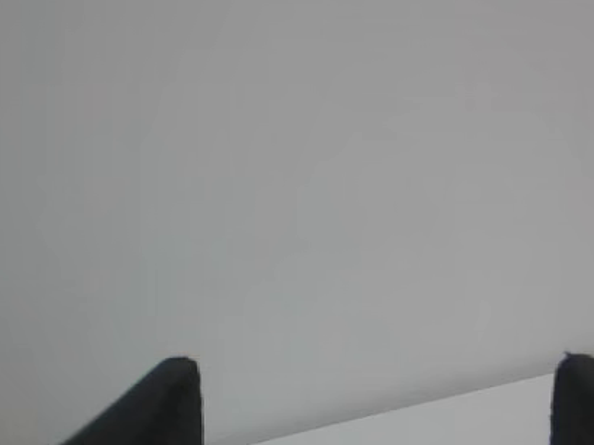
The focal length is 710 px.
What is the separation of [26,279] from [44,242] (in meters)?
0.041

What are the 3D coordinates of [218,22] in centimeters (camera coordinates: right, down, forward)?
(-6.0, -15.4, 55.9)

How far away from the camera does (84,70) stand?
0.577 metres

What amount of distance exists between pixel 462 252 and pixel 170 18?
1.041 feet

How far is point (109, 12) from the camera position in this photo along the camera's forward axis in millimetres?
560

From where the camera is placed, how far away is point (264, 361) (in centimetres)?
68.9

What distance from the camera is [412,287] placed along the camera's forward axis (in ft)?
2.140

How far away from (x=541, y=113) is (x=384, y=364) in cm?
28.1

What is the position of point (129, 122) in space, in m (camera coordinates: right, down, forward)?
(-0.134, -0.081, 0.592)

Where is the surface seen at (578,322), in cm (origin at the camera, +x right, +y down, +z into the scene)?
(27.2, 9.7, 66.8)

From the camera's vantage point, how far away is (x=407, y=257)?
0.638 m

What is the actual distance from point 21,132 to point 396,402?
16.61 inches

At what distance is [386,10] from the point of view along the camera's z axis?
550 millimetres

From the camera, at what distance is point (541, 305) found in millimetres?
660

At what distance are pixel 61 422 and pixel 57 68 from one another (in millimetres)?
346

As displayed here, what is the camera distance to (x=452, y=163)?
1.964 ft

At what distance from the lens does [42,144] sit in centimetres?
60.2

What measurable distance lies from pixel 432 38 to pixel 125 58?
0.790 ft
